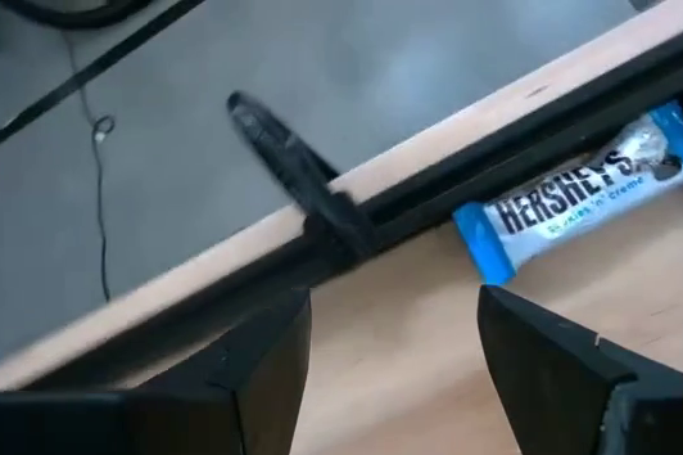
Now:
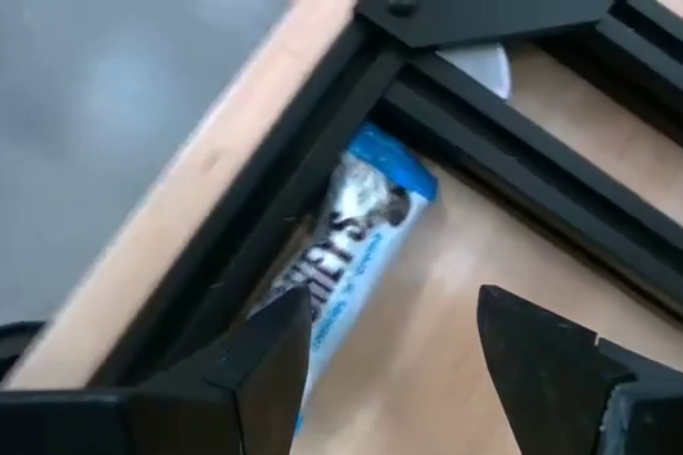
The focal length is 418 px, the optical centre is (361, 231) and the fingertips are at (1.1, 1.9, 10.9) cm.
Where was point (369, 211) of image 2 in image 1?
[642, 158]
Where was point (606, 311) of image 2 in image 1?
out of view
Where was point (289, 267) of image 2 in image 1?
[561, 173]
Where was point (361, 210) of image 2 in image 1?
[637, 155]
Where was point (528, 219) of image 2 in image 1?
out of view
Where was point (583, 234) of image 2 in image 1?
out of view
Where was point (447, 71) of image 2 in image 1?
out of view
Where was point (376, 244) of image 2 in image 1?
[635, 184]
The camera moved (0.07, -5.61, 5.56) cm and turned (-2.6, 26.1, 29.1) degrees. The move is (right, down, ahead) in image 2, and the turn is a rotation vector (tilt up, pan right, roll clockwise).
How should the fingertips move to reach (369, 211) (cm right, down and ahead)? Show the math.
In image 1: (642, 158)
Lens distortion: small
With the camera's turn undone = (642, 158) rotated by (2.6, -26.1, -29.1) degrees = (365, 83)
Disparity in y = 83 − 211 = -128 px
Pixels from centre = 83 − 231 = -148 px
Depth = (focal length × move down − pixels from centre × move ahead) / disparity = (418 × (-5.61) − (-148) × 5.56) / (-128) = (-2344.98 − (-822.88)) / (-128) = -1522.1 / (-128) = 11.9 cm
Right of the camera = (x − centre x) × depth / focal length = (369 − 361) × 11.9 / 418 = 0.2 cm
Down from the camera = (y − centre y) × depth / focal length = (211 − 231) × 11.9 / 418 = -0.6 cm
Offset = (right, down, depth) − fingertips = (0.2, -0.6, 11.9) − (1.1, 1.9, 10.9) = (-0.9, -2.5, 1.0) cm
Between the fingers? no
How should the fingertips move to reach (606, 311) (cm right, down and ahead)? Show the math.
In image 1: out of view, so can't triangulate
Depth ≈ 13.6 cm
Right of the camera = (x − centre x) × depth / focal length = (606 − 361) × 13.6 / 418 = 8.0 cm
Down from the camera = (y − centre y) × depth / focal length = (311 − 231) × 13.6 / 418 = 2.6 cm
Offset = (right, down, depth) − fingertips = (8.0, 2.6, 13.6) − (1.1, 1.9, 10.9) = (6.9, 0.7, 2.7) cm
Between the fingers? no
